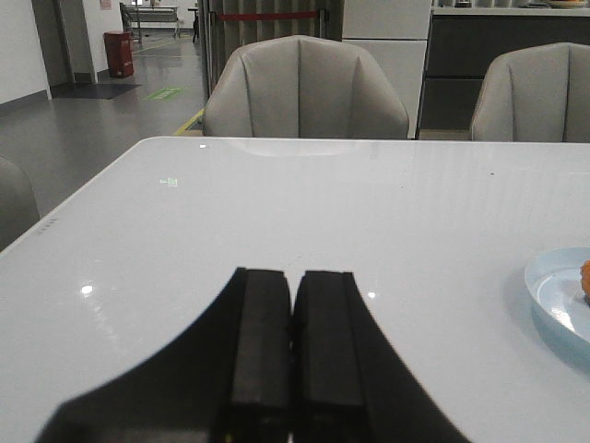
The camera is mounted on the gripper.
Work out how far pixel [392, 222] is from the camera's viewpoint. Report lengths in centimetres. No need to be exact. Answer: 56 centimetres.
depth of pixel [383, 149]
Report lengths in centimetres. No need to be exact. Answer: 84 centimetres.
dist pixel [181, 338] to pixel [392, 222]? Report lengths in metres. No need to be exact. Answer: 0.50 metres.
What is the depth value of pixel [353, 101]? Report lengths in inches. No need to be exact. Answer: 44 inches.
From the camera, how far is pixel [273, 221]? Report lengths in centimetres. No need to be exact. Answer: 56 centimetres.
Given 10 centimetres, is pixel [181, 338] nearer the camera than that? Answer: Yes.
